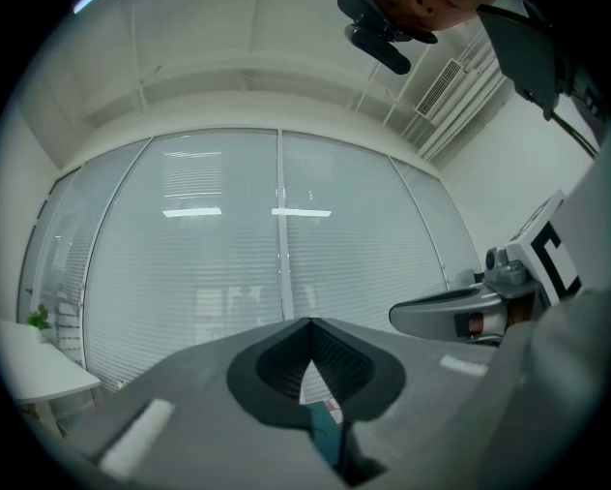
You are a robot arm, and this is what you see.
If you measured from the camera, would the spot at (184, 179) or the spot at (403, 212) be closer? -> The spot at (184, 179)
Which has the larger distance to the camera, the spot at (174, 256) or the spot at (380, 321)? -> The spot at (380, 321)
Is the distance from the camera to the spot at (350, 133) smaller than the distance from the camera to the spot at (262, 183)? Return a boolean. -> False
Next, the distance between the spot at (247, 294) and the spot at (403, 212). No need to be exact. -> 42 inches
